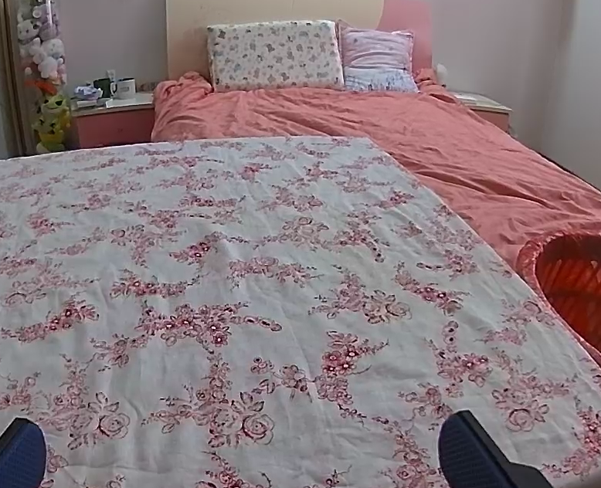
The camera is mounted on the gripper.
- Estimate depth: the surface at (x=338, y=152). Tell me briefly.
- Roughly 0.64 metres.
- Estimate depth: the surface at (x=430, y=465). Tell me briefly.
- Roughly 0.22 metres.
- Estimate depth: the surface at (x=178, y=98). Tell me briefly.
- Roughly 2.06 metres.
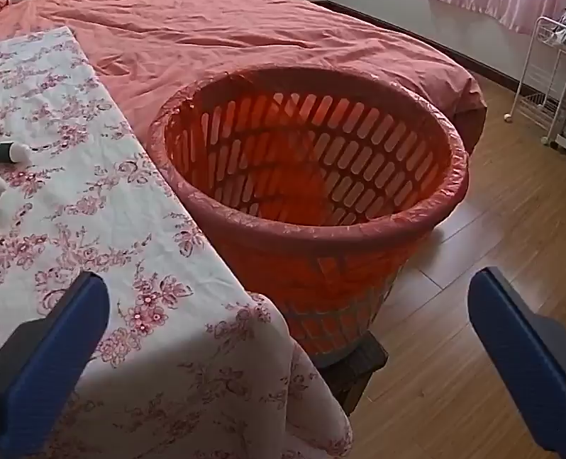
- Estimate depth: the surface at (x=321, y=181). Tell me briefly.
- Roughly 0.55 metres.
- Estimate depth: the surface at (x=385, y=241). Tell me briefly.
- Roughly 0.29 metres.
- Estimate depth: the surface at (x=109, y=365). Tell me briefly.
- Roughly 0.19 metres.
